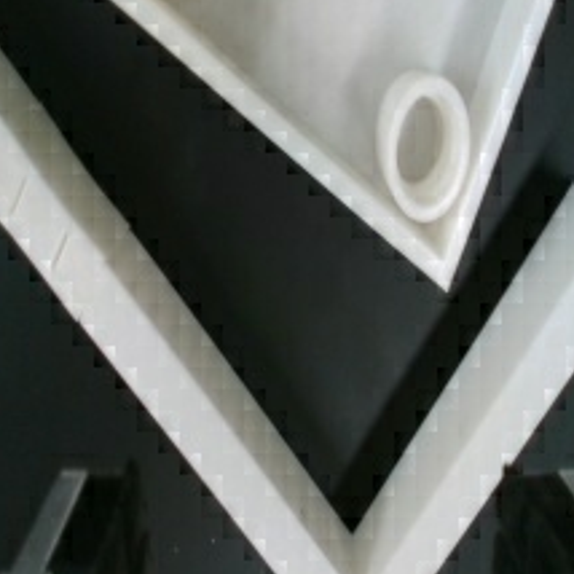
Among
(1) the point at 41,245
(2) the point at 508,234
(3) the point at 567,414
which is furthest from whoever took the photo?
(3) the point at 567,414

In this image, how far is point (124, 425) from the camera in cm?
22.7

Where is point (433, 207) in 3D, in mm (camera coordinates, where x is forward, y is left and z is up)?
(176, -61, 19)

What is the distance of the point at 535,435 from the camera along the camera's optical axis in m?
0.23

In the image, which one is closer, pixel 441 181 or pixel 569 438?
pixel 441 181

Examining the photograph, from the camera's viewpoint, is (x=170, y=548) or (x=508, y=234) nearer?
(x=508, y=234)

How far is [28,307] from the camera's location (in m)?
0.21

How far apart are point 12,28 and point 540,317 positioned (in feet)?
0.81

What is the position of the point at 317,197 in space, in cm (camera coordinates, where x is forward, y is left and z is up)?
(20.2, -1.5, 2.4)

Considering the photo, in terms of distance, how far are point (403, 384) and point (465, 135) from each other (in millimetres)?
81

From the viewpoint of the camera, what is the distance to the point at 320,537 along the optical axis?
0.21 m

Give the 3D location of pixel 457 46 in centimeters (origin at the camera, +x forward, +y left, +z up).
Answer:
(18.8, -7.6, 6.0)

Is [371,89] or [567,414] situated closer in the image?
[371,89]

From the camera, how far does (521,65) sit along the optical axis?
0.17 m

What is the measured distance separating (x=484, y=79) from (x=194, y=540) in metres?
0.20

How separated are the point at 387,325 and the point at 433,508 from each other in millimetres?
53

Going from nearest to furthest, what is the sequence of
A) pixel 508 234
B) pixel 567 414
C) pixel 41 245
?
pixel 41 245 → pixel 508 234 → pixel 567 414

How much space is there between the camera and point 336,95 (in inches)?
7.54

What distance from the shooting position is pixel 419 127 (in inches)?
7.64

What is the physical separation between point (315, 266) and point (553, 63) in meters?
0.12

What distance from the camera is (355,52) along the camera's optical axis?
188 millimetres

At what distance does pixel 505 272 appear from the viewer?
0.21 meters
